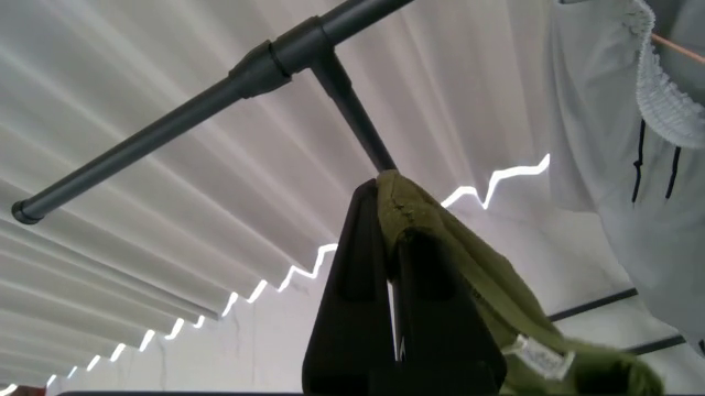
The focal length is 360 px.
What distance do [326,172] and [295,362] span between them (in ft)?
2.41

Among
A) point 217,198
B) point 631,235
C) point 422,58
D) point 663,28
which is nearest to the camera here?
point 663,28

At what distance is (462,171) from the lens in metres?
1.33

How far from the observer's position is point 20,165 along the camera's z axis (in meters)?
0.96

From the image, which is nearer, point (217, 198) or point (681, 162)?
point (681, 162)

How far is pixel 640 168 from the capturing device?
0.48 m

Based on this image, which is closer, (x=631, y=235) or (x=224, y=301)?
(x=631, y=235)

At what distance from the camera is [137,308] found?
1520 millimetres

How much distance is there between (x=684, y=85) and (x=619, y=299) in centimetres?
85.0

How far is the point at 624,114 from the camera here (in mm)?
436

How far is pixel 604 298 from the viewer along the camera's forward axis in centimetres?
102.4

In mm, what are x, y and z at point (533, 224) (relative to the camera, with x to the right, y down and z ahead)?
(649, 85, 1249)

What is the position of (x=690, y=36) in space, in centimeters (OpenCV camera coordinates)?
(34.4, -16.7, 35.4)

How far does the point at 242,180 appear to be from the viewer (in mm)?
1172

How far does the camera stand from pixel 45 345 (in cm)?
155.4

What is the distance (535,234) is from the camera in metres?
1.23

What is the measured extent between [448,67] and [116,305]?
62.16 inches

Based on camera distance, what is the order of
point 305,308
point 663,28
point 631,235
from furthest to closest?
point 305,308, point 631,235, point 663,28

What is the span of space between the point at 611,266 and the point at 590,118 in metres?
0.81

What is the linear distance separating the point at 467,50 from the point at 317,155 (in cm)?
54.5

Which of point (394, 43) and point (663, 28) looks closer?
point (663, 28)

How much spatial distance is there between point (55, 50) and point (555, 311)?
4.847 ft

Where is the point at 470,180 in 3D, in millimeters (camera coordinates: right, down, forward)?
(463, -77, 1360)
